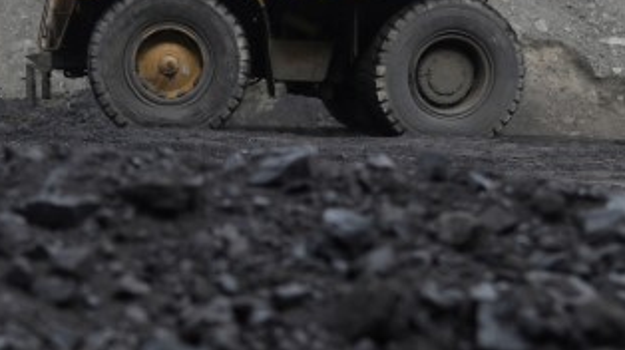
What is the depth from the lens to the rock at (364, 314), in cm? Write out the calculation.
Edges: (326, 311), (414, 311)
Real size across the view ≈ 19.6 cm
Apparent size = 414 - 326 = 88 px
Focal length ≈ 950 px
Depth = focal length * real size / apparent size = 950 * 19.6 / 88 = 211.6 cm
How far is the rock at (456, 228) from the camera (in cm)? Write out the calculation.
Edges: (434, 230), (483, 230)
Real size across the view ≈ 12.9 cm
Apparent size = 483 - 434 = 49 px
Depth = focal length * real size / apparent size = 950 * 12.9 / 49 = 250.1 cm
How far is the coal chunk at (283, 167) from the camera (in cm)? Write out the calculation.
Edges: (250, 174), (312, 167)
Real size across the view ≈ 18.9 cm
Apparent size = sqrt((312 - 250)^2 + (174 - 167)^2) = 62 px
Depth = focal length * real size / apparent size = 950 * 18.9 / 62 = 289.6 cm
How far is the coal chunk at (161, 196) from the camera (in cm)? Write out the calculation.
Edges: (121, 196), (202, 200)
Real size across the view ≈ 22.3 cm
Apparent size = sqrt((202 - 121)^2 + (200 - 196)^2) = 81 px
Depth = focal length * real size / apparent size = 950 * 22.3 / 81 = 261.5 cm
